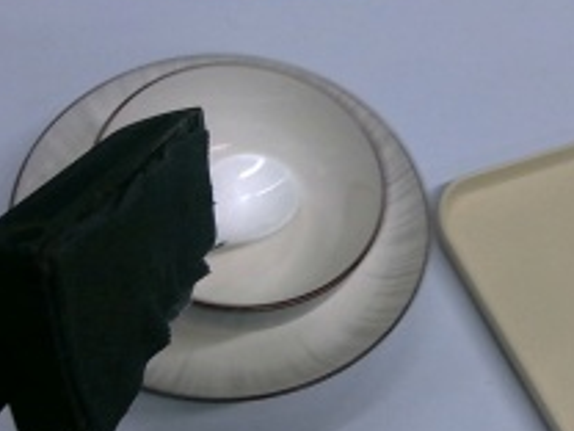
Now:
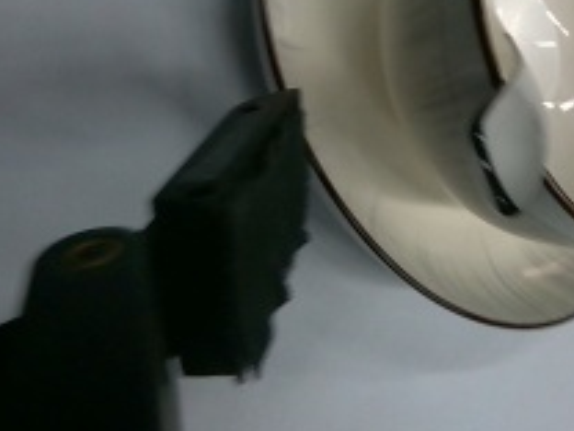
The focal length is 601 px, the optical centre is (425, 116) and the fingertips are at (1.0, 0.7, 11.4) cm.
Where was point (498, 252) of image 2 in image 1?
[312, 334]
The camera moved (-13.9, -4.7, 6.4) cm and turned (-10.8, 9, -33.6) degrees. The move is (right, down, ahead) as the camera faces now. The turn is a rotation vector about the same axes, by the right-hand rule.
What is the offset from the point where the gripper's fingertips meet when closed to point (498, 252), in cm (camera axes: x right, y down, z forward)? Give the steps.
Match in image 1: (312, 334)
Lens distortion: small
Corrected for the turn = (312, 334) rotated by (10.8, -9, 33.6) degrees = (148, 101)
Disparity in x = 148 − 498 = -350 px
Pixels from centre = 148 − 425 = -277 px
Depth = (focal length × move right − pixels from centre × move ahead) / disparity = (601 × (-13.9) − (-277) × 6.4) / (-350) = (-8353.9 − (-1772.8)) / (-350) = -6581.1 / (-350) = 18.8 cm
Right of the camera = (x − centre x) × depth / focal length = (498 − 425) × 18.8 / 601 = 2.3 cm
Down from the camera = (y − centre y) × depth / focal length = (252 − 116) × 18.8 / 601 = 4.3 cm
From the fingertips = (right, down, depth) − fingertips = (2.3, 4.3, 18.8) − (1.0, 0.7, 11.4) = (1.3, 3.6, 7.4) cm
Would the fingertips close on that exact spot? no
